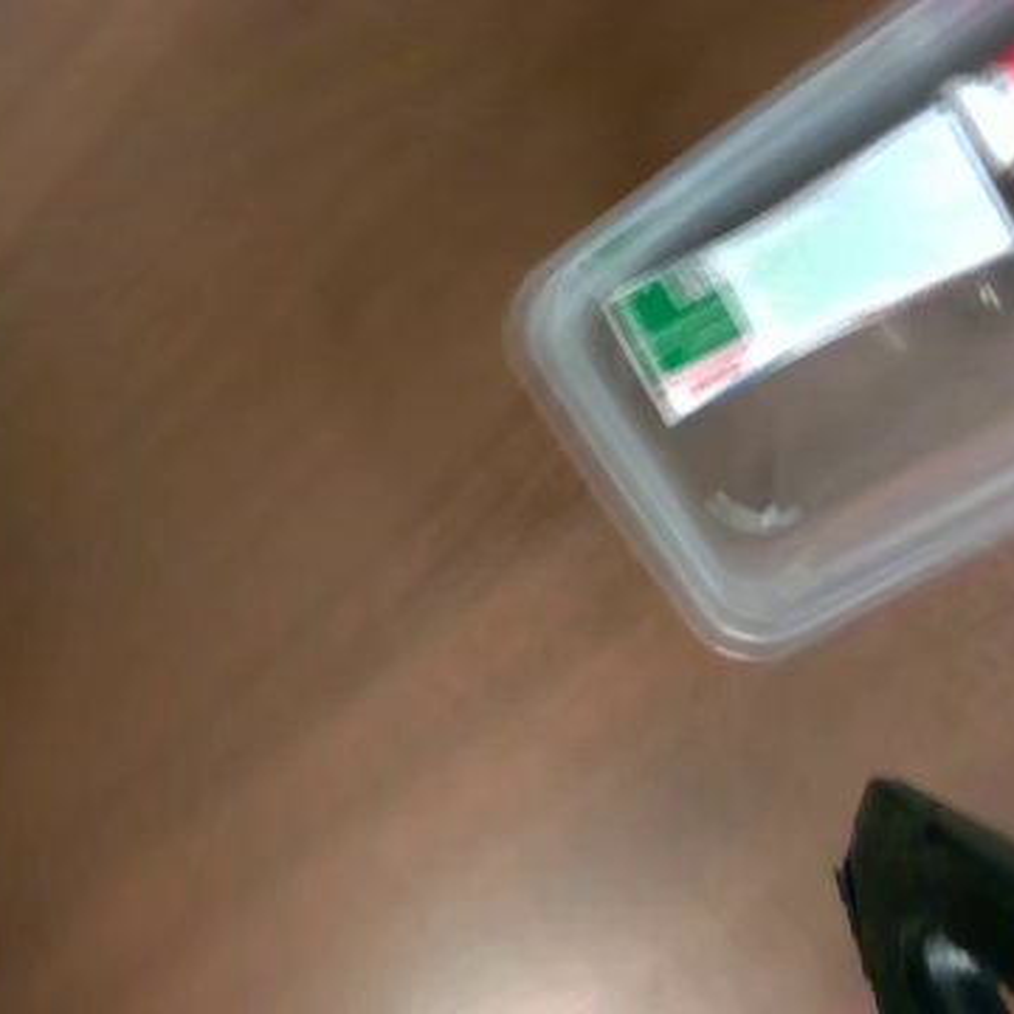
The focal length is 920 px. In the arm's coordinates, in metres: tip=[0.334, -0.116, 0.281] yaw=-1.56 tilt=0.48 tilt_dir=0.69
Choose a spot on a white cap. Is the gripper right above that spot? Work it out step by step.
White cap: at (995, 108)
Going straight down, the gripper lands at: (638, 535)
Offset right in the picture ≈ 0.111 m
Offset up in the picture ≈ 0.146 m
Picture right, in the arm's axes = (cos(yaw), sin(yaw)) = (cos(-1.56), sin(-1.56)) = (0.011, -1.000)
Picture up, in the arm's axes = (-sin(yaw), cos(yaw)) = (1.000, 0.011)
Move = offset right × picture right + offset up × picture up = 0.111 × (0.011, -1.000) + 0.146 × (1.000, 0.011) = (0.147, -0.109) m
Target = tip + move = (0.334, -0.116) + (0.147, -0.109) = (0.481, -0.225) m
Distance to move = √(0.147² + (-0.109)²) = 0.183 m
Lined up (within 0.02 m)? 0.183 ≥ 0.02, so no
